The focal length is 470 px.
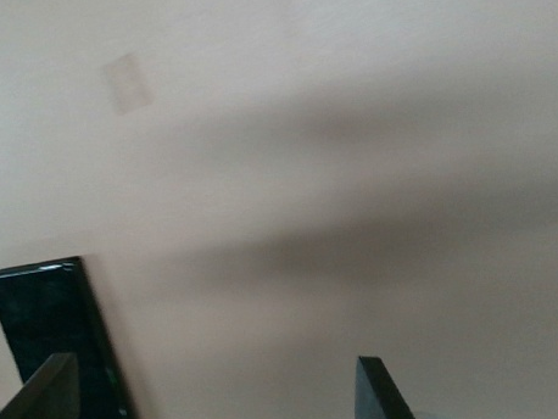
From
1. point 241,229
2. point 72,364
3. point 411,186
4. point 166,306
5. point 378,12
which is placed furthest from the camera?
point 166,306

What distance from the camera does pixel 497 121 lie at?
23.8 cm

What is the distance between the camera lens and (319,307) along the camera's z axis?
0.284m

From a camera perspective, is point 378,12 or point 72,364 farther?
point 378,12

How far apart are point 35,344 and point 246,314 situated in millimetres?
147

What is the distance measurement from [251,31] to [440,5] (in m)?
0.092

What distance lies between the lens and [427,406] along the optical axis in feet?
0.969

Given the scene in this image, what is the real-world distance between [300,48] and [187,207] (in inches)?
4.35

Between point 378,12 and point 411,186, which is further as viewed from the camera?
point 411,186

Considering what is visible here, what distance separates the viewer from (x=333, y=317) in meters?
0.285

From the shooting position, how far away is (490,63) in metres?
0.230

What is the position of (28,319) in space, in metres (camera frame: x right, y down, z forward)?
(-0.167, 0.073, 0.305)

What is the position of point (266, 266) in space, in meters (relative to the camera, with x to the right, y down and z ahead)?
(-0.008, 0.033, 0.281)

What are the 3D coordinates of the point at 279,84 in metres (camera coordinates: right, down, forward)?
(0.000, -0.066, 0.246)

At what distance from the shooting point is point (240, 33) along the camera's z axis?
240mm

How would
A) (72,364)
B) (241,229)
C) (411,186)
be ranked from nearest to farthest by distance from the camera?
(72,364), (411,186), (241,229)

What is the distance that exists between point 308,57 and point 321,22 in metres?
0.018

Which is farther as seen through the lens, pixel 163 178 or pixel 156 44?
pixel 163 178

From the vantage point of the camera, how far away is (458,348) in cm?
28.0

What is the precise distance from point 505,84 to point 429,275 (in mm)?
107

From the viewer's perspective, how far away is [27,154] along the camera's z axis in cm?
27.9

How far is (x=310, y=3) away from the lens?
23.1cm

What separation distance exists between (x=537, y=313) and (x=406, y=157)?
113mm
